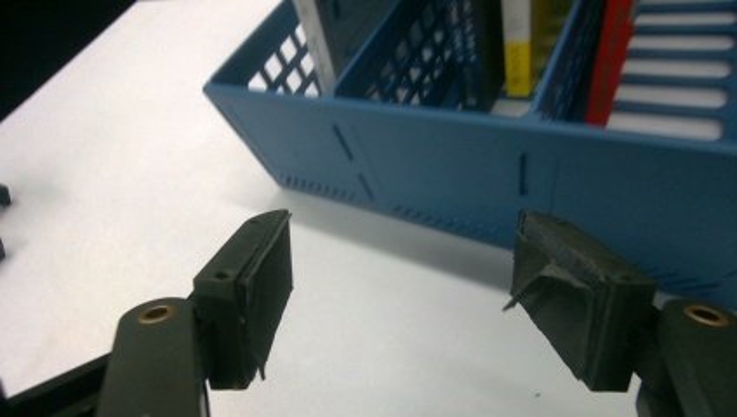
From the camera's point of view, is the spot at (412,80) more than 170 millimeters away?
yes

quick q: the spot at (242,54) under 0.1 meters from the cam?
no

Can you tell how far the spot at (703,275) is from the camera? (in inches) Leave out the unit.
5.5

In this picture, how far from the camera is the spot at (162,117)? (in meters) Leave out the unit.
0.379

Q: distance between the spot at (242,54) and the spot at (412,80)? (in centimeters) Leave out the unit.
9.8

